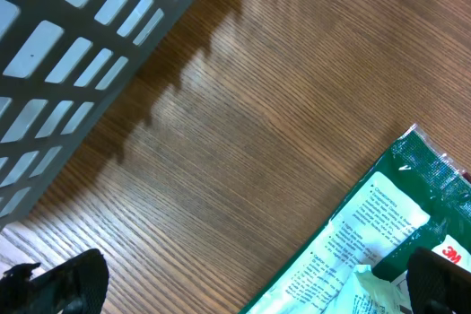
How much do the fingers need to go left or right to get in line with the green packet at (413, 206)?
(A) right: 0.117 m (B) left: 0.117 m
(A) right: 0.117 m
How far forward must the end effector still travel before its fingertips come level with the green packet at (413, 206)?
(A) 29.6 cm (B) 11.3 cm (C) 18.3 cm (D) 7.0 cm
(B) 11.3 cm
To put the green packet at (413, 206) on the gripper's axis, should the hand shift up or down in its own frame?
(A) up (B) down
(B) down
